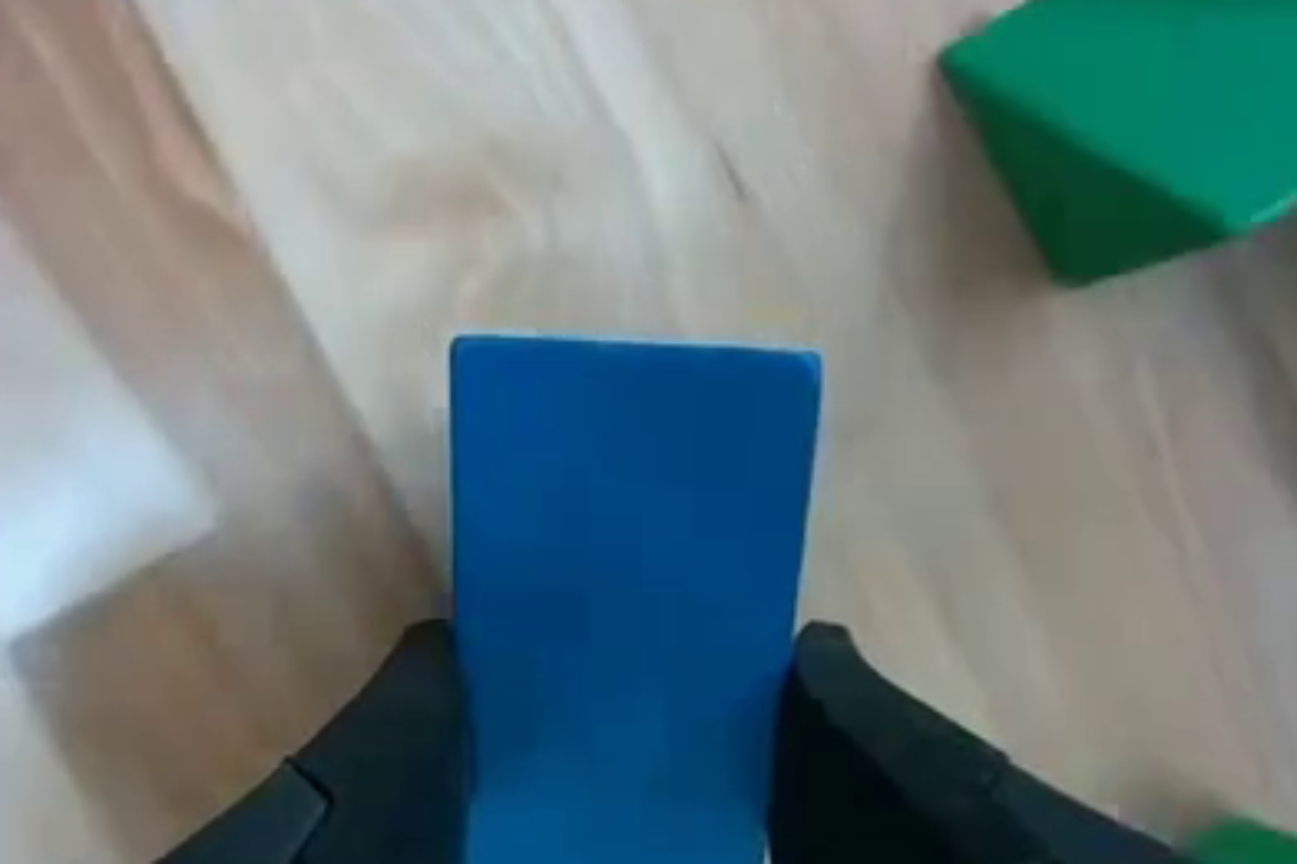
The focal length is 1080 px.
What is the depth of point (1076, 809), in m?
0.07
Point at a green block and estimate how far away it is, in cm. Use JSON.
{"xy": [1209, 74], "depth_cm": 10.1}
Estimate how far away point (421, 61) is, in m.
0.12
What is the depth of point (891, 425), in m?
0.12
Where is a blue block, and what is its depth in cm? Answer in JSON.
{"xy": [636, 445], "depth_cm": 8.9}
